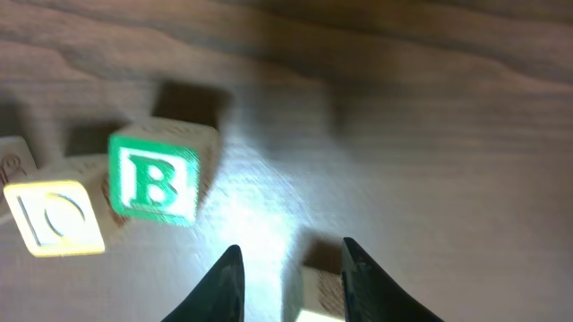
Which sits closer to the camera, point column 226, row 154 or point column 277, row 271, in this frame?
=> point column 226, row 154
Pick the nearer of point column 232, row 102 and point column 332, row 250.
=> point column 232, row 102
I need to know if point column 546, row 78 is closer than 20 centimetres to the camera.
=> Yep
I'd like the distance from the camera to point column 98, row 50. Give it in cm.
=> 11.4
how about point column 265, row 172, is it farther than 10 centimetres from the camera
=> Yep
